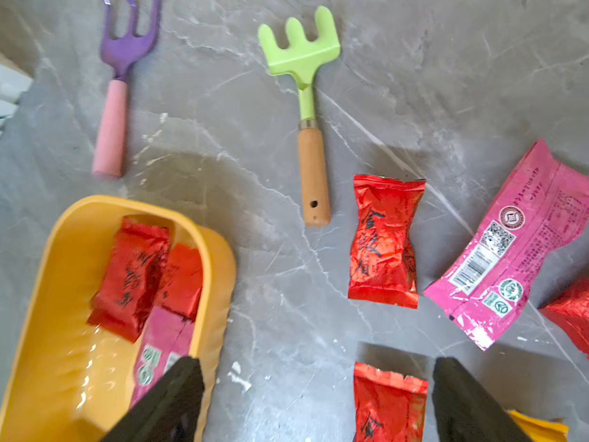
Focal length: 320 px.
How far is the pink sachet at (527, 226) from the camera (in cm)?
22.2
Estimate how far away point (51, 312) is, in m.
0.288
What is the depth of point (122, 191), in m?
0.350
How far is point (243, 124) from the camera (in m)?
0.326
